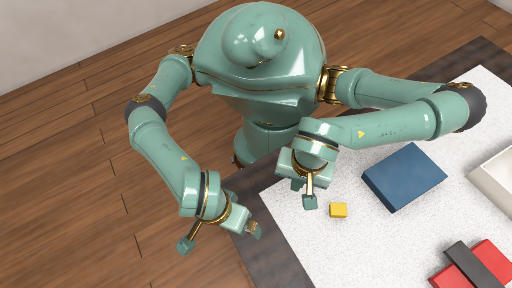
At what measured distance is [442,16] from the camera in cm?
217.3

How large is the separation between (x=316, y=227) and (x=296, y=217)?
6.0 cm

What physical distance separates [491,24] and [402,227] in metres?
2.210

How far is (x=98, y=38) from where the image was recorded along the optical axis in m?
2.278

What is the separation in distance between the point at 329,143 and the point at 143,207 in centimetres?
149.0

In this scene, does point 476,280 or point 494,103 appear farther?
point 494,103

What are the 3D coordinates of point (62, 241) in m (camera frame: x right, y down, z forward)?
(-1.108, 0.558, 1.600)

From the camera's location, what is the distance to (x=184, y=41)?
2.330 meters

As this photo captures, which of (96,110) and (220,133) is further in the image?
(96,110)

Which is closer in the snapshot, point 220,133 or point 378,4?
point 220,133

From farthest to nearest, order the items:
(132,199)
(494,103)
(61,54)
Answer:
(61,54), (132,199), (494,103)

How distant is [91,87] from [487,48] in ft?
7.948

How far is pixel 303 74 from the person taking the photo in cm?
72.6

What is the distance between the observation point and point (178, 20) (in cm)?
247.3

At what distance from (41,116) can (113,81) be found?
1.871 feet

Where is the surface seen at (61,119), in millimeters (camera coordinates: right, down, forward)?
(-1425, -180, 2048)

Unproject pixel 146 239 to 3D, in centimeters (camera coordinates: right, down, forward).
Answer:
(-61.0, 53.2, 155.7)

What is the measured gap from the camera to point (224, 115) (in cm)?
191.9

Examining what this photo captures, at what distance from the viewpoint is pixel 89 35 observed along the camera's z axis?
2226mm

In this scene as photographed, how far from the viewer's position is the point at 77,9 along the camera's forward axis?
205.1cm

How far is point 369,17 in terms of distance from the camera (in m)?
2.249

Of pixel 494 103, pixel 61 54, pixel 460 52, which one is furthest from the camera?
pixel 61 54

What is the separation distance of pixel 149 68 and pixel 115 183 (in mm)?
967
